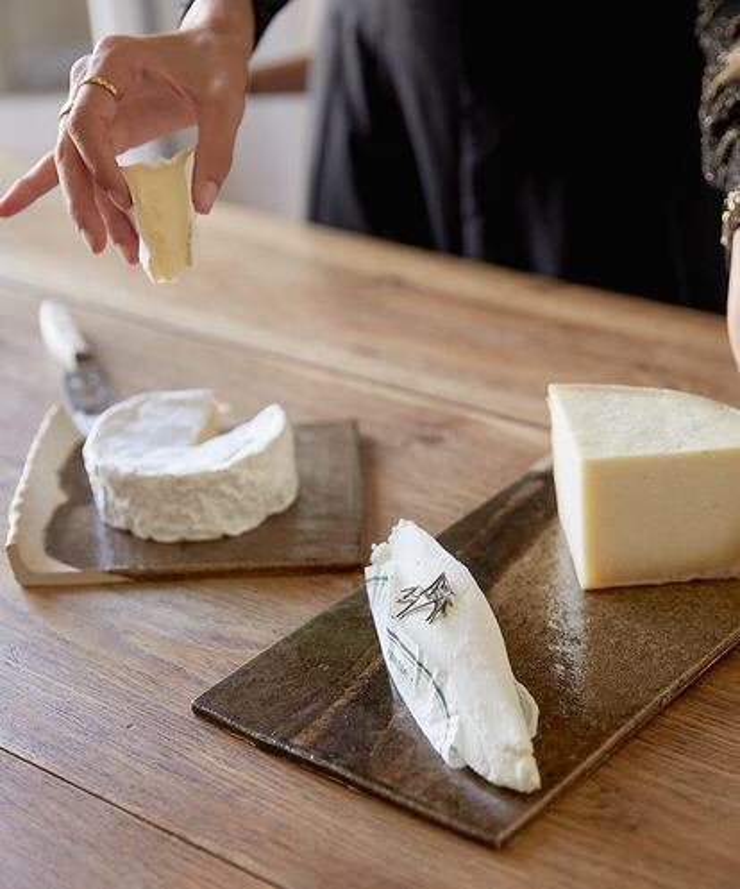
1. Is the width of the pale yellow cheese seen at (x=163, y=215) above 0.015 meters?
yes
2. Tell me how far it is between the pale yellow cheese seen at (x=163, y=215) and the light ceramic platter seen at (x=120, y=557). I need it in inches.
about 6.8 inches
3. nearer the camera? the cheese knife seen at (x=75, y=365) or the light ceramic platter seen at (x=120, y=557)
the light ceramic platter
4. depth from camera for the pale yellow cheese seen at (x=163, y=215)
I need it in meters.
about 1.093 meters
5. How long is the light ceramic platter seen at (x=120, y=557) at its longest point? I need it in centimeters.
about 16.9 centimeters
